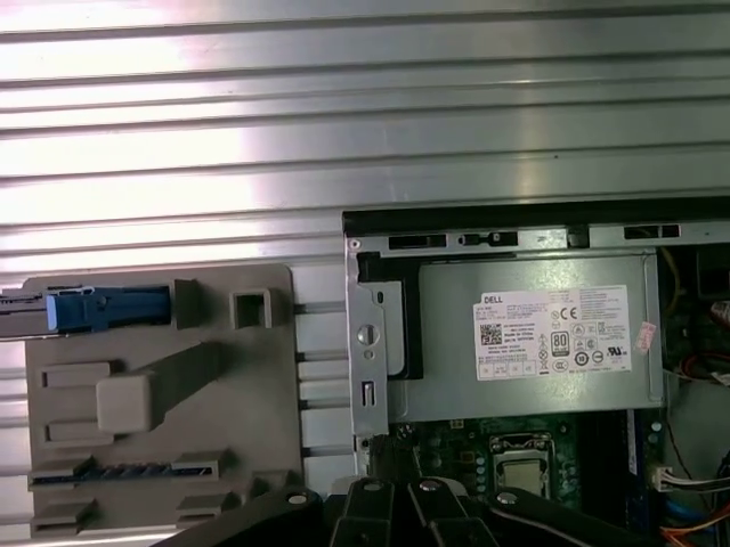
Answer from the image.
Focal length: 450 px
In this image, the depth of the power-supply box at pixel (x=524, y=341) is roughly 21.9 cm.
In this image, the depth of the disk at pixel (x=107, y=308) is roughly 25.0 cm.
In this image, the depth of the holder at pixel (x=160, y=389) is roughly 24.2 cm.
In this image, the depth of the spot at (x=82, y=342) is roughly 36.1 cm.
